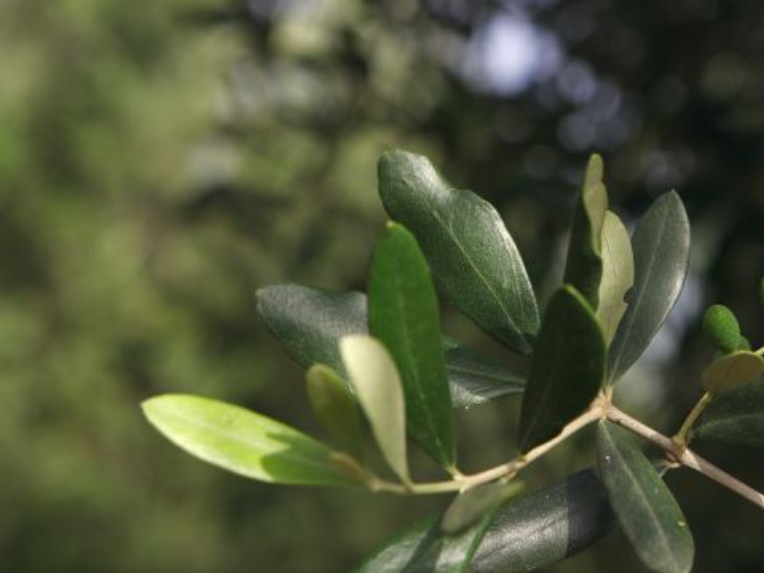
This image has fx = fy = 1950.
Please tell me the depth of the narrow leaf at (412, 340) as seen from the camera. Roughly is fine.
0.38 metres.
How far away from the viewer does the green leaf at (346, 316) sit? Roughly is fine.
0.42 metres.
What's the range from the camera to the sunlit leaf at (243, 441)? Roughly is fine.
0.37 metres.
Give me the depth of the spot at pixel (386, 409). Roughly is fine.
0.36 metres.
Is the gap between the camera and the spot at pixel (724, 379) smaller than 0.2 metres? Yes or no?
No.
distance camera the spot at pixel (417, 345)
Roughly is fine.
0.38 metres.
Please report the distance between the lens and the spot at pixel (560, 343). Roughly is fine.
0.38 metres.
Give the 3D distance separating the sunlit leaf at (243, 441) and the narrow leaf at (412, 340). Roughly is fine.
0.04 metres.
